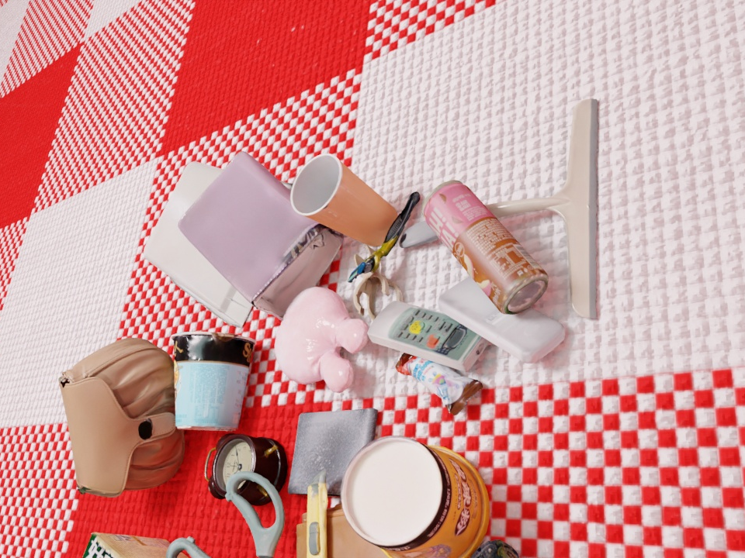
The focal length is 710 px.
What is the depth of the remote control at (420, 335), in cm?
76.0
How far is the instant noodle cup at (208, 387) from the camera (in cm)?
92.7
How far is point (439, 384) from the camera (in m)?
0.732
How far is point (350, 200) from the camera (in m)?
0.816
